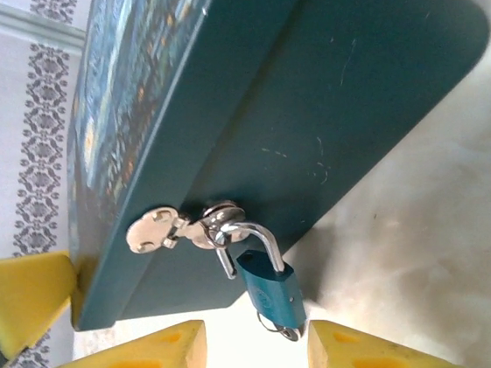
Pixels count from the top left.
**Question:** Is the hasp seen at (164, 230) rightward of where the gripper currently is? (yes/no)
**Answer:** no

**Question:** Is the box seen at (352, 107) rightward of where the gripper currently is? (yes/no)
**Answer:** yes

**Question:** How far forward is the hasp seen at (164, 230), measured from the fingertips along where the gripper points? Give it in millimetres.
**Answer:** Roughly 18 millimetres.

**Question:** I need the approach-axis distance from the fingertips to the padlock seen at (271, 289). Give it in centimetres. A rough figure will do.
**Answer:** Looks like 2 centimetres.

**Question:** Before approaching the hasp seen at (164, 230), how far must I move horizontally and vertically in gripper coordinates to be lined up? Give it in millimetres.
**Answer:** Shift 27 millimetres to the left and 23 millimetres up.

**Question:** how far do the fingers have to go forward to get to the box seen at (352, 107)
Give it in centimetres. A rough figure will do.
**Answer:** Roughly 2 centimetres ahead of the tips.

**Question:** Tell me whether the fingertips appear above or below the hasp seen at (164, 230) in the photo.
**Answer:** In the photo, the fingertips are below the hasp seen at (164, 230).

